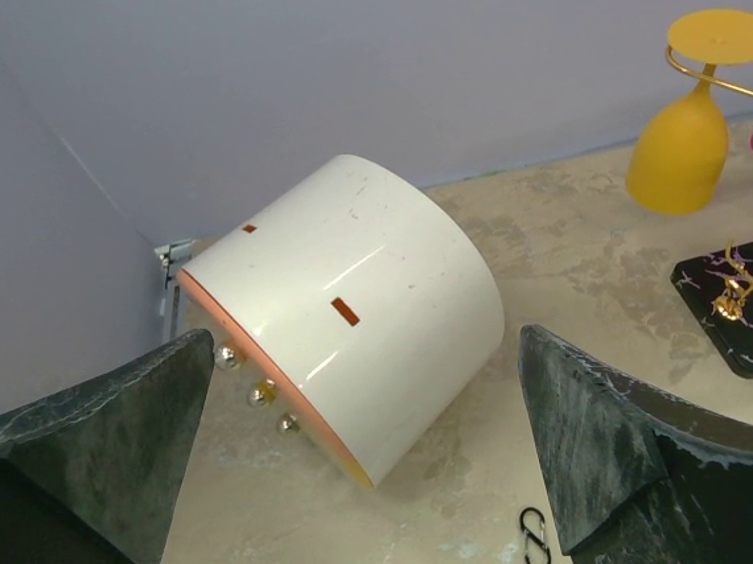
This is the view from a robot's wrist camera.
Operator: Give the lateral move that would center the gripper on the white cylinder seen at <361, 299>. No need to be exact.
Robot: 12 mm to the left.
Operator: Is the black carabiner seen at <531, 536> less than 900 mm away from the gripper tips or not? True or false?
Robot: True.
Operator: Given the gripper's current pointing direction, how far ahead of the fingertips is the white cylinder seen at <361, 299>? No need to be exact.
Robot: 131 mm.
